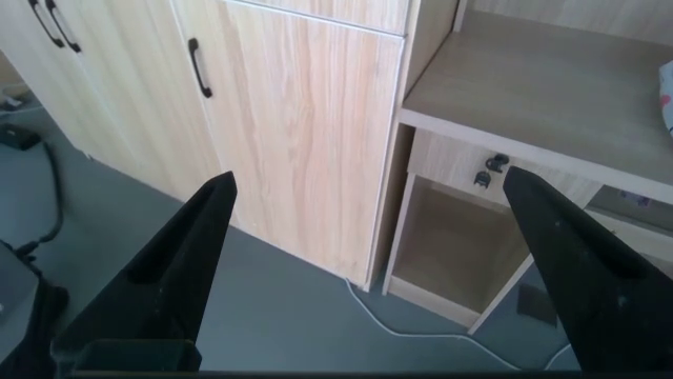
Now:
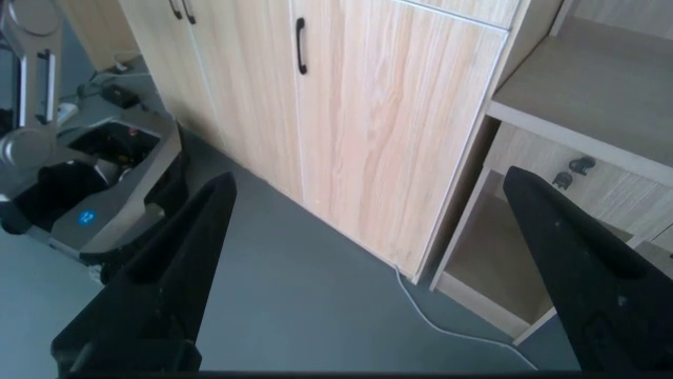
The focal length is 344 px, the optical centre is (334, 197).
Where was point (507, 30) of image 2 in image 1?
[402, 36]
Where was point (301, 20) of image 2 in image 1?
[193, 41]
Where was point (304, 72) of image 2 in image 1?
[209, 95]
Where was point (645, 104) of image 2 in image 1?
[546, 94]
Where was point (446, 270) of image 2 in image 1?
[394, 274]
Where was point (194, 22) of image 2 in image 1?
[78, 50]
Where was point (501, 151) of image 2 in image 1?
[421, 156]
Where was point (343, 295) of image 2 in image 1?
[295, 317]
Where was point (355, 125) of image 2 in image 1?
[274, 145]
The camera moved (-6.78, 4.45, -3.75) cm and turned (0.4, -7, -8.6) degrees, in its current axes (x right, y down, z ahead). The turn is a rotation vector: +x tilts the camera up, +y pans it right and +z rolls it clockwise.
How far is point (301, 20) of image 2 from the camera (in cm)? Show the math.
Match in image 1: (193, 41)
Lens distortion: small
Corrected for the turn = (193, 41) rotated by (-0.4, 7, 8.6) degrees = (263, 34)
Disparity in x = 263 - 301 = -38 px
Pixels from centre = 263 - 334 = -71 px
Depth = (focal length * move right - pixels from centre * move ahead) / disparity = (344 * (-6.78) - (-71) * (-3.75)) / (-38) = (-2332.32 - 266.25) / (-38) = -2598.57 / (-38) = 68.4 cm
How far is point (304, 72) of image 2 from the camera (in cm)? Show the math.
Match in image 1: (209, 95)
Lens distortion: small
Corrected for the turn = (209, 95) rotated by (-0.4, 7, 8.6) degrees = (270, 87)
Disparity in x = 270 - 304 = -34 px
Pixels from centre = 270 - 334 = -64 px
Depth = (focal length * move right - pixels from centre * move ahead) / disparity = (344 * (-6.78) - (-64) * (-3.75)) / (-34) = (-2332.32 - 240) / (-34) = -2572.32 / (-34) = 75.7 cm
